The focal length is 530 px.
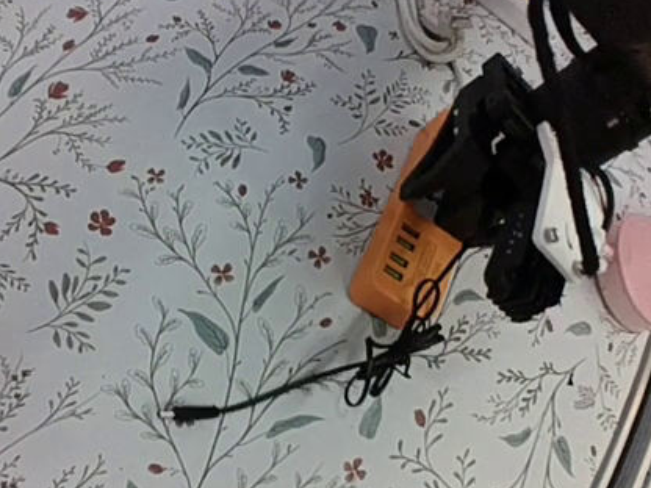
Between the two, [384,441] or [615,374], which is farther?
[615,374]

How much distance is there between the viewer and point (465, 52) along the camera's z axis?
18.02 inches

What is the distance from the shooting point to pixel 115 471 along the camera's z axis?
25.2cm

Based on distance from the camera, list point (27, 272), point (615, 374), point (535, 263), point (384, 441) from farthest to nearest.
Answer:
point (615, 374)
point (384, 441)
point (27, 272)
point (535, 263)

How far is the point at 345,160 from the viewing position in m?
0.370

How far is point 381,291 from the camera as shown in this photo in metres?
0.304

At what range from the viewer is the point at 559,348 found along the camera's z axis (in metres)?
0.372

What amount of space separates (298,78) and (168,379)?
0.233 meters

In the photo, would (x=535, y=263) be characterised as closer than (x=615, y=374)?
Yes

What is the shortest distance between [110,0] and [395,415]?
36.3cm

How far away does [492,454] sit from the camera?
1.063ft

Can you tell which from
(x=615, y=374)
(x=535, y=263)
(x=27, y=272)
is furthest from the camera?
(x=615, y=374)

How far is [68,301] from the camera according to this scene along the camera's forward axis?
10.91 inches

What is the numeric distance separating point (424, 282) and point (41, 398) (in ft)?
0.755

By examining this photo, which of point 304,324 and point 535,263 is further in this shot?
point 304,324

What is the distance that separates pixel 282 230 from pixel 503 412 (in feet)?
0.631

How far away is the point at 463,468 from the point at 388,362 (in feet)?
0.286

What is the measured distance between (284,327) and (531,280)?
0.494 ft

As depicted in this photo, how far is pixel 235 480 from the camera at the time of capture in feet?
0.888

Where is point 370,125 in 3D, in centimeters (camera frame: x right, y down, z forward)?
(3.3, -8.8, 38.8)

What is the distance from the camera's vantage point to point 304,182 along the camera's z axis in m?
0.352

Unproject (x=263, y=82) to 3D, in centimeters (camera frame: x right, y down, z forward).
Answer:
(-4.4, -11.8, 37.4)

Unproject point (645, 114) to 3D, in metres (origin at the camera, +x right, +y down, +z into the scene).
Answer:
(0.163, -0.068, 0.235)
